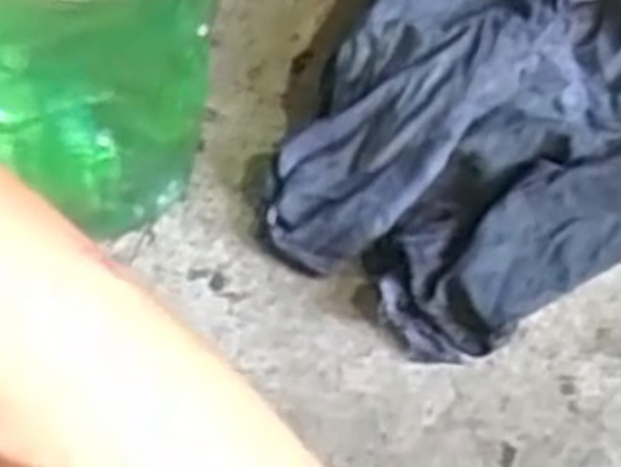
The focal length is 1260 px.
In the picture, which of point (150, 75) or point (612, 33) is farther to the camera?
point (612, 33)

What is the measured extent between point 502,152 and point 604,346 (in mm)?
79

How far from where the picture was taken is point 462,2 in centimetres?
47.7

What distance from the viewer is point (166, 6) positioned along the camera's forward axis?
39.8cm

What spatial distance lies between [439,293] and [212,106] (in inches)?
4.88

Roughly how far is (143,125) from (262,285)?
7.0cm

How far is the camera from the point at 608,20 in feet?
1.543

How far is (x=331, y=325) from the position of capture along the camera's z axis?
44.3cm

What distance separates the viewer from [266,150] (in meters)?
0.475

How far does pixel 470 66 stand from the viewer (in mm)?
445

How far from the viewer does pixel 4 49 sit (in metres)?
0.393

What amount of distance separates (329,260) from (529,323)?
0.074 meters

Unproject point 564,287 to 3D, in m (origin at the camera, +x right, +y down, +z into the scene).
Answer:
(0.090, 0.019, 0.443)

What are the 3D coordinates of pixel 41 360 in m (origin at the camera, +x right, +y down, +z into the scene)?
(-0.057, 0.027, 0.273)

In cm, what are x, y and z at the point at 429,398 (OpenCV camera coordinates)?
(4.1, 5.6, 43.0)

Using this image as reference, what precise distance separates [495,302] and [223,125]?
13.0 cm

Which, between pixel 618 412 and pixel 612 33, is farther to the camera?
pixel 612 33

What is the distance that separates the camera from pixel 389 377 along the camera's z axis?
0.434 meters

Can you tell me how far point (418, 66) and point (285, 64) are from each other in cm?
6.9

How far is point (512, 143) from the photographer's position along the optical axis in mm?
456
